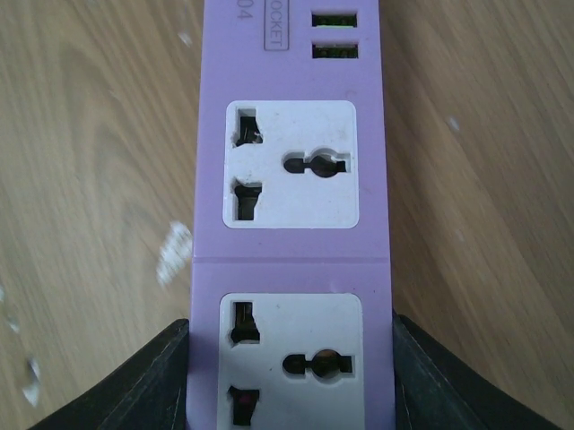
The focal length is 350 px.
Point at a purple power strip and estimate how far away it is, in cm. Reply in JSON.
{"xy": [257, 40], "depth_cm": 9.4}
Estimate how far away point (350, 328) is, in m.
0.08
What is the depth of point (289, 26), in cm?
9.4
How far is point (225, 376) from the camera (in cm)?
8.1
